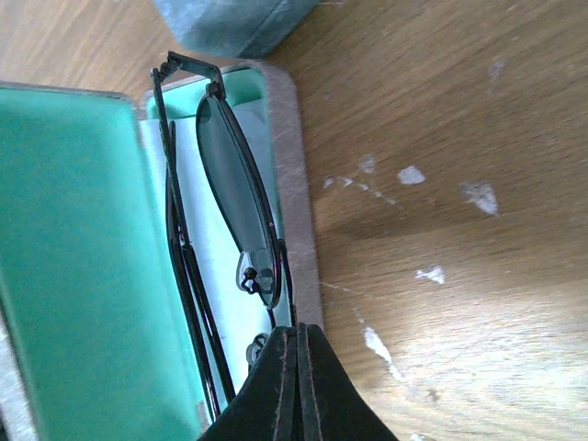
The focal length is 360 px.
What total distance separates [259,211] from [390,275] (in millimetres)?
49

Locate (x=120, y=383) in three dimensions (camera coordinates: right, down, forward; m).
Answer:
(-0.065, 0.060, 0.133)

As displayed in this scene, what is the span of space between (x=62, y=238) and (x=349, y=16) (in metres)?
0.113

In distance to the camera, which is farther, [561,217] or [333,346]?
[333,346]

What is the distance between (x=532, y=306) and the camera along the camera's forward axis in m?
0.098

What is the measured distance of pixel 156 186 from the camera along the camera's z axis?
0.146m

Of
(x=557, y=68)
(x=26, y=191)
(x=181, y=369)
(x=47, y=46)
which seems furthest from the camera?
(x=47, y=46)

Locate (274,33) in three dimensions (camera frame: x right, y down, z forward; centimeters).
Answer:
(-0.6, -5.7, 10.9)

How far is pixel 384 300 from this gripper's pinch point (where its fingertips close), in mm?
41

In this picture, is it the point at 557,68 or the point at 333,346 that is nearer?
the point at 557,68

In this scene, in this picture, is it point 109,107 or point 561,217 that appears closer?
point 561,217

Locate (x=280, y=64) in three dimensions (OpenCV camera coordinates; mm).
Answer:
(-5, -53, 121)

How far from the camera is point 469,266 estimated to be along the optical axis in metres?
0.104

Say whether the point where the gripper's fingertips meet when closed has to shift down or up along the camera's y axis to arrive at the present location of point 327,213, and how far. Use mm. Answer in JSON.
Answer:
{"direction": "up", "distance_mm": 36}

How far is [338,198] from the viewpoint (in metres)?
0.123

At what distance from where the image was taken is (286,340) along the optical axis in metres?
0.082

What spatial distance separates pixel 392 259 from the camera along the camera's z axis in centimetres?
11.7

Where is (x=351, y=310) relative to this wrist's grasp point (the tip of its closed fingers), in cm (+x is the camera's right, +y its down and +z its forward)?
(2.0, 0.0, 3.6)

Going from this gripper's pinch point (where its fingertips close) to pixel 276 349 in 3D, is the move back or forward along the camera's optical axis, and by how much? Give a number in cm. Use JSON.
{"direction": "back", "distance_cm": 1.8}

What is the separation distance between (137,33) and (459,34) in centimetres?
13.5

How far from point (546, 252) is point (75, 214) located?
0.142m

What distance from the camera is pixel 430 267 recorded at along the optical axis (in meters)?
0.111

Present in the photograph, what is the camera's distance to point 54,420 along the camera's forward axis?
11.2 cm

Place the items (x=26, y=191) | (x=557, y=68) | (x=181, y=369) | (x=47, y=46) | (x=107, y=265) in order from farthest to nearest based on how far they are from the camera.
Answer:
(x=47, y=46)
(x=181, y=369)
(x=107, y=265)
(x=26, y=191)
(x=557, y=68)

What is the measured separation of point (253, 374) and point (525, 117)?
8.7 cm

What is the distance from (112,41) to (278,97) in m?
0.110

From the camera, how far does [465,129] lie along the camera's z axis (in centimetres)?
9.6
